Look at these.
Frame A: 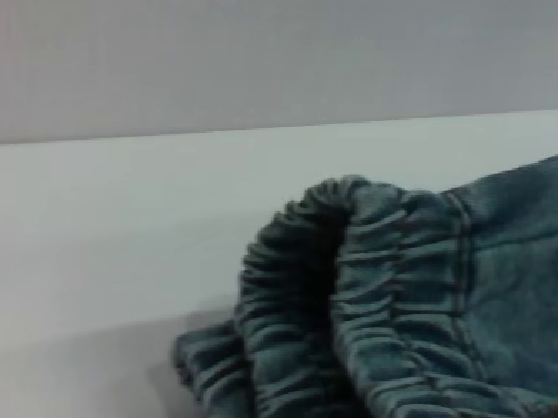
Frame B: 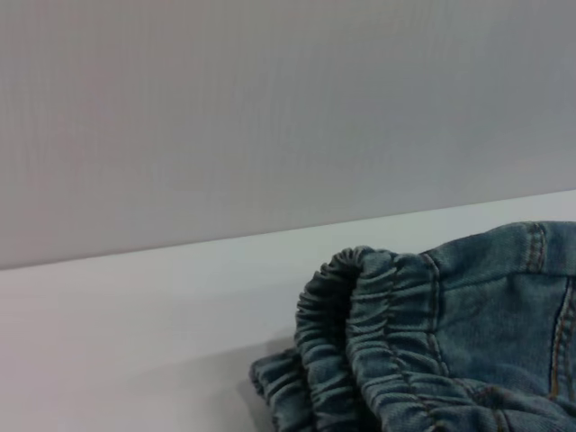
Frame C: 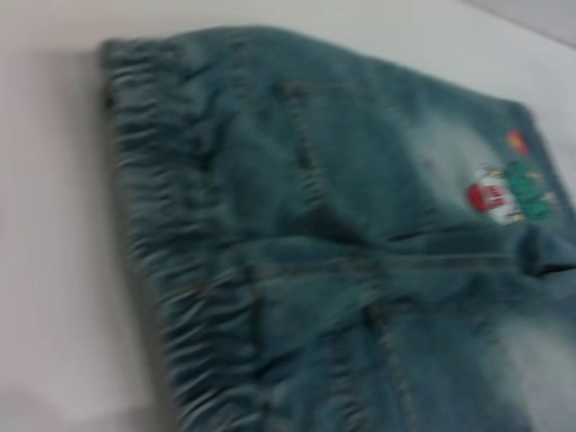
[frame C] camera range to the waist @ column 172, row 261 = 11.4 in
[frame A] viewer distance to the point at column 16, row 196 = 15.6 in
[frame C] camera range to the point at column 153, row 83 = 13.4 in
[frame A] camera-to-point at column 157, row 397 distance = 12.5 in
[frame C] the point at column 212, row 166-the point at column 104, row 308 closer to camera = the point at column 104, row 308
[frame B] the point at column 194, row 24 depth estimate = 13.8 in
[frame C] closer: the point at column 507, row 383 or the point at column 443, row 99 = the point at column 507, row 383
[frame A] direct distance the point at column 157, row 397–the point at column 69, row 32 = 7.0 in
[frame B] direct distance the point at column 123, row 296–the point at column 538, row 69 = 14.9 in
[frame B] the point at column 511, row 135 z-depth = 19.7 in
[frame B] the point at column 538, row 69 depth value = 18.2 in
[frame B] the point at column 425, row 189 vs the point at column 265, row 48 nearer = the point at column 265, row 48
